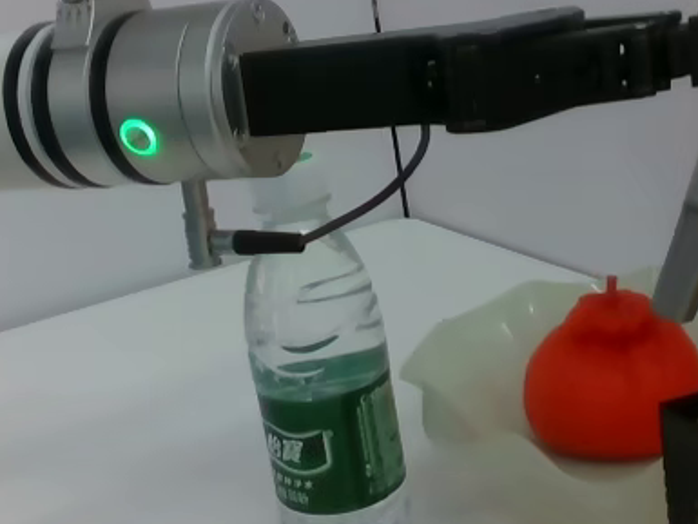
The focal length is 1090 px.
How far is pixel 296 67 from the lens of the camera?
1.040ft

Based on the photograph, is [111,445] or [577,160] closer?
[111,445]

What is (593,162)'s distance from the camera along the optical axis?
741 millimetres

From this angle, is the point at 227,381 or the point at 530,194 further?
the point at 530,194

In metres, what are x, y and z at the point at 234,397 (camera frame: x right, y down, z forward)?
(-0.070, 0.084, 0.676)

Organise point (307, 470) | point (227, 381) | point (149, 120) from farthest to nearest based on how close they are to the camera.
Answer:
1. point (227, 381)
2. point (307, 470)
3. point (149, 120)

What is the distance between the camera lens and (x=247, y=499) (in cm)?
55.3

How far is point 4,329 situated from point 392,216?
1.160ft

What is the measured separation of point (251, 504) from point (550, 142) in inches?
14.35

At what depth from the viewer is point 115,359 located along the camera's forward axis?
0.769 m

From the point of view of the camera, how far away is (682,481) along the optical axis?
1.108ft

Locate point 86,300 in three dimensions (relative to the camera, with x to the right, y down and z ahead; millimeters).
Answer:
(-217, 31, 906)

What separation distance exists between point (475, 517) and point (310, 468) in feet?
0.292

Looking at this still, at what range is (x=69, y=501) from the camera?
581 mm

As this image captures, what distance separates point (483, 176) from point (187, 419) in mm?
339

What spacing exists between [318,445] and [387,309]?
33.1 cm

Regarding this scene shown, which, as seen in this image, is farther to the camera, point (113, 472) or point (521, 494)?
point (113, 472)

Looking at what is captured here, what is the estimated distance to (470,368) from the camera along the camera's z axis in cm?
56.3

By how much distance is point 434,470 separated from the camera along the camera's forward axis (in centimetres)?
55.1

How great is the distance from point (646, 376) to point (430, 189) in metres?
0.466

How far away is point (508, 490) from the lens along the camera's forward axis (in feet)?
1.602

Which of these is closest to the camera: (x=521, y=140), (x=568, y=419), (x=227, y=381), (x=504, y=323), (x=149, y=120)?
(x=149, y=120)

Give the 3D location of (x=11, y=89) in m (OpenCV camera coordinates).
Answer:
(-0.109, -0.056, 0.356)
